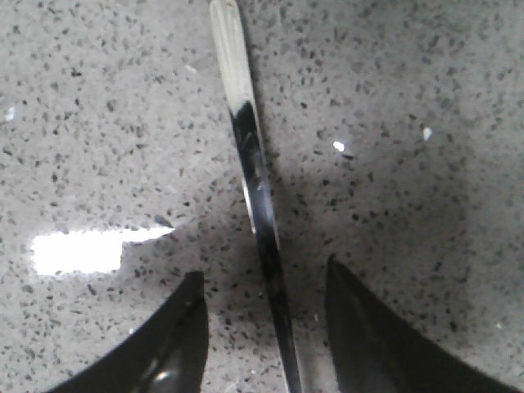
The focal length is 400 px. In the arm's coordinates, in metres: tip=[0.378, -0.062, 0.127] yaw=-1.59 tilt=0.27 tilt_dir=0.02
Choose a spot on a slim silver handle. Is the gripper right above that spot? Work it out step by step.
Slim silver handle: at (255, 205)
Where the gripper would land: (269, 280)
Error right in the picture ~ -0.004 m
Error up in the picture ~ 0.025 m
Picture right, in the arm's axes = (cos(yaw), sin(yaw)) = (cos(-1.59), sin(-1.59)) = (-0.019, -1.000)
Picture up, in the arm's axes = (-sin(yaw), cos(yaw)) = (1.000, -0.019)
Move = error right * picture right + error up * picture up = -0.004 * (-0.019, -1.000) + 0.025 * (1.000, -0.019) = (0.025, 0.004) m
Goal = tip + move = (0.378, -0.062) + (0.025, 0.004) = (0.403, -0.058) m
Length of the move = sqrt(0.025**2 + 0.004**2) = 0.025 m
Lined up (within 0.02 m)? 0.025 >= 0.02, so no
